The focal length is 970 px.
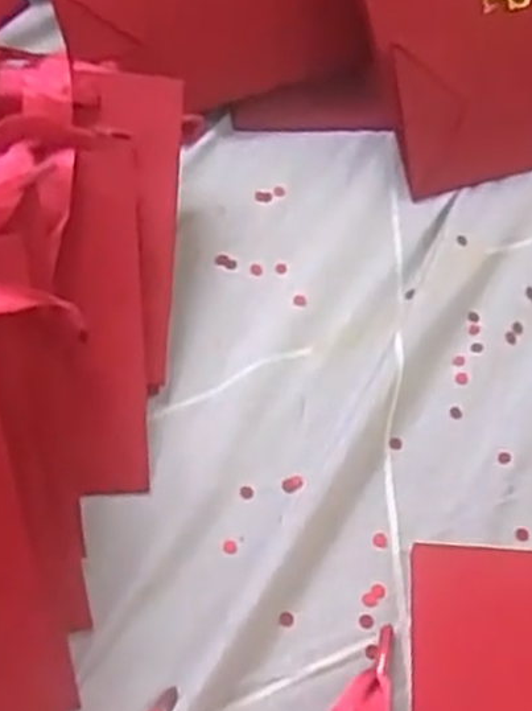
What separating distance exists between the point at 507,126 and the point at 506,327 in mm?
118

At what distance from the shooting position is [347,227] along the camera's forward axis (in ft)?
1.538

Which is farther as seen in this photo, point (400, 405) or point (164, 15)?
point (164, 15)

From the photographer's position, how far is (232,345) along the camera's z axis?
414 millimetres

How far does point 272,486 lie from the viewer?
1.228 feet

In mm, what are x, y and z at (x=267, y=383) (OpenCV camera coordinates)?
(0, 12, 403)

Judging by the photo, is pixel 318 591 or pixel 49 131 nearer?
pixel 318 591

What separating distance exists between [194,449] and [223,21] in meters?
0.239

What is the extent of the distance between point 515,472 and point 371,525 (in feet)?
0.206

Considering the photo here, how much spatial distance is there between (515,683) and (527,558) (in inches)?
1.98

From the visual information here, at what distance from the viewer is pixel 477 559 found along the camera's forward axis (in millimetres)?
356

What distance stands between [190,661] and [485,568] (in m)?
0.113

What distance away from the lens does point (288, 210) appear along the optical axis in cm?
47.5

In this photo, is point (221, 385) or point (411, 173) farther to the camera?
point (411, 173)

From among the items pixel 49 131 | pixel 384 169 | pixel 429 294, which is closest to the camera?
pixel 49 131

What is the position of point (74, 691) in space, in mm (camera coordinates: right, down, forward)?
(-64, 112, 311)

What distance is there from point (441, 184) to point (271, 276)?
0.101 metres

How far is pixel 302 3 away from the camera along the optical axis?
0.518 meters

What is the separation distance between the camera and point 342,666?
330mm

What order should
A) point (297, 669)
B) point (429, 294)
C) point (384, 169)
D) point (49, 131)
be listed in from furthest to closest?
point (384, 169), point (429, 294), point (49, 131), point (297, 669)

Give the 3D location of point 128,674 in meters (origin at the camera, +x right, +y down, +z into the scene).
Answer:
(-0.047, 0.109, 0.320)

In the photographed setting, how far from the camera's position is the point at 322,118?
51.8cm

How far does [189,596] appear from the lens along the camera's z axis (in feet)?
1.115
